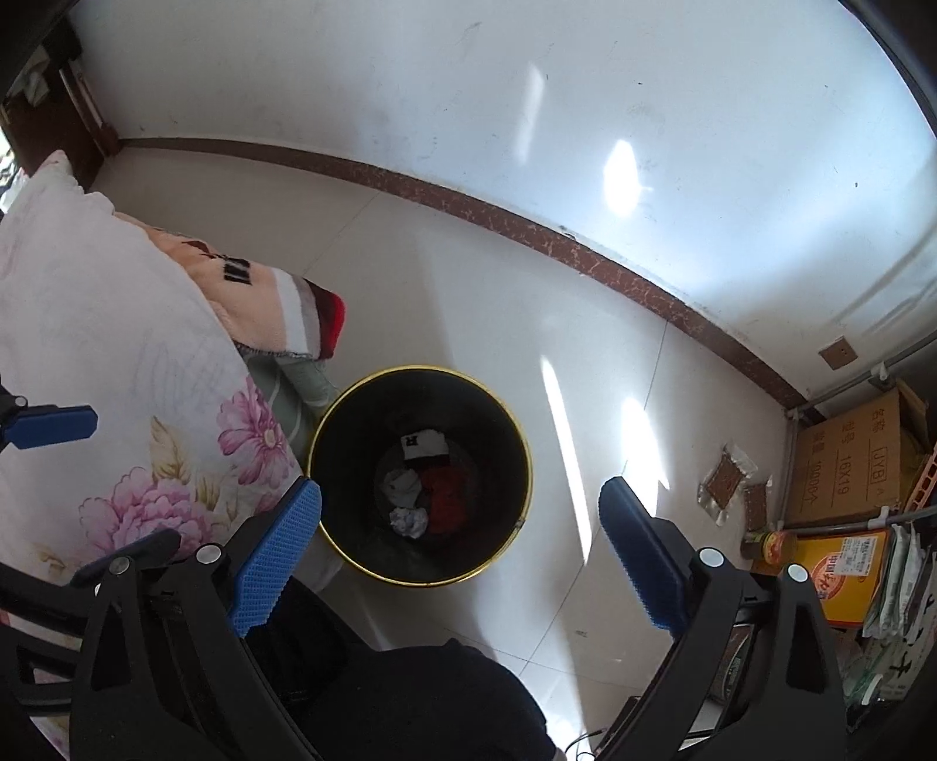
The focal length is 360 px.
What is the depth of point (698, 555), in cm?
6.3
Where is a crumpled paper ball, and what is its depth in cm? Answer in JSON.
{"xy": [409, 520], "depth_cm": 52.7}
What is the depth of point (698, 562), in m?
0.061
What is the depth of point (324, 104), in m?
0.613
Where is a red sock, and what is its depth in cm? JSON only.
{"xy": [445, 498], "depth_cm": 56.0}
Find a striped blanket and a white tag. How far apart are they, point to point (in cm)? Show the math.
Striped blanket: pixel (276, 305), depth ~ 26.1 cm
White tag: pixel (423, 444), depth ~ 57.5 cm
Offset in the image plane ~ 18.3 cm
Depth offset = 57.5 - 26.1 = 31.4 cm
Straight-line distance = sqrt(offset in the image plane**2 + depth offset**2) = sqrt(18.3**2 + 31.4**2) = 36.3 cm
